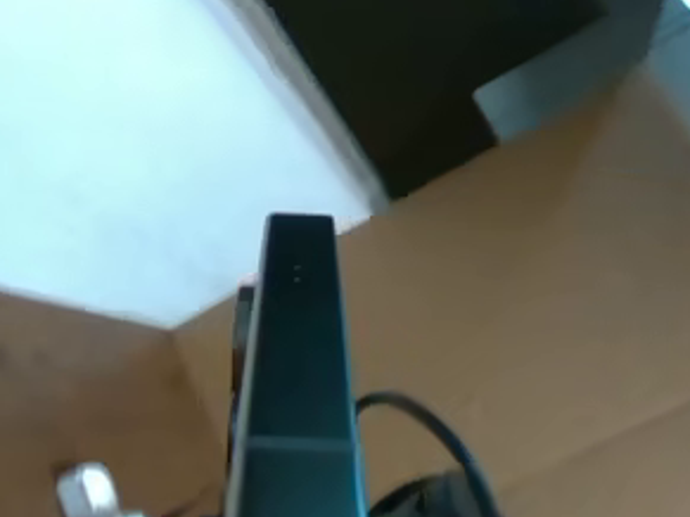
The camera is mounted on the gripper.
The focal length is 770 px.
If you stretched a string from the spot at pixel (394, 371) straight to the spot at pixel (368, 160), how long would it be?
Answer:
11.3 in
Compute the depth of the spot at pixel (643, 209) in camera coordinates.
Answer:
39.2 in
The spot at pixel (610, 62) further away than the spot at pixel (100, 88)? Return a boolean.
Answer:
true
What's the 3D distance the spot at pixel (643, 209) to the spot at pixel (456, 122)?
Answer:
10.6 in
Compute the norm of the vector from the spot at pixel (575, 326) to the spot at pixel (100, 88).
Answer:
26.6 in
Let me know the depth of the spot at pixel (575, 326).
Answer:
39.2 in
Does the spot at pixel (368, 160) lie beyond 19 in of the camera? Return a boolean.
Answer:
true
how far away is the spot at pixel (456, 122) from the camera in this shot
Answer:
42.6 in
